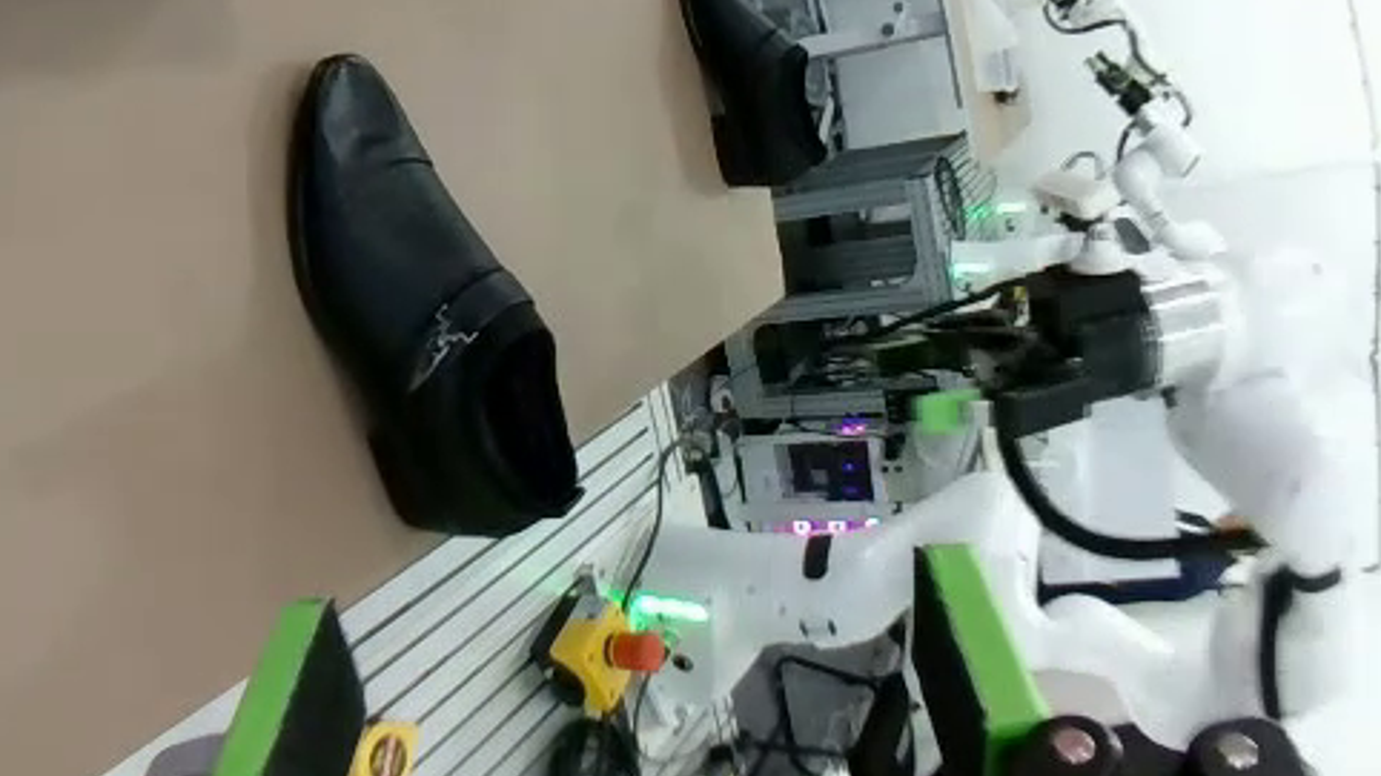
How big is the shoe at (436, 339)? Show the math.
True size ~ 26.8 cm
Edges: (317, 67), (520, 529)
Apparent size = sqrt((520 - 317)**2 + (529 - 67)**2) = 505 px
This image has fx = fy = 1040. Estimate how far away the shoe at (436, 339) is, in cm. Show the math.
Distance = focal length * true size / apparent size = 1040 * 26.8 / 505 = 55.2 cm
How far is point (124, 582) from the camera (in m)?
0.416
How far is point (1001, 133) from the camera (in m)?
2.600
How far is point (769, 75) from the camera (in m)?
0.947
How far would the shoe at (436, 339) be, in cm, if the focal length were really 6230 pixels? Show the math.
Distance = focal length * true size / apparent size = 6230 * 26.8 / 505 = 330.6 cm
